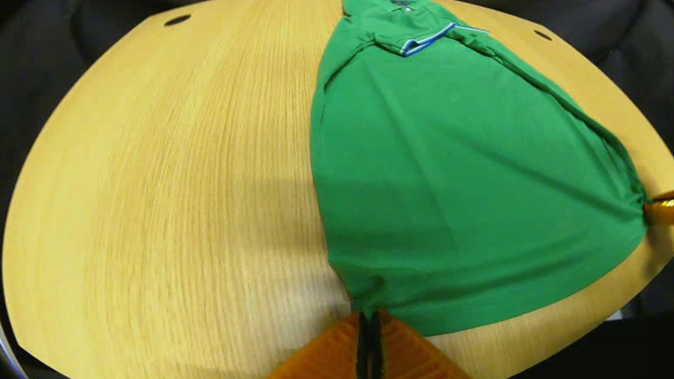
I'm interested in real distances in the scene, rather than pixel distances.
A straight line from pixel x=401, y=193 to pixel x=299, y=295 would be 8.7cm long.
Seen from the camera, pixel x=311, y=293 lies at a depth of 12.9cm.
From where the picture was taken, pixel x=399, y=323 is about 11.4cm away.
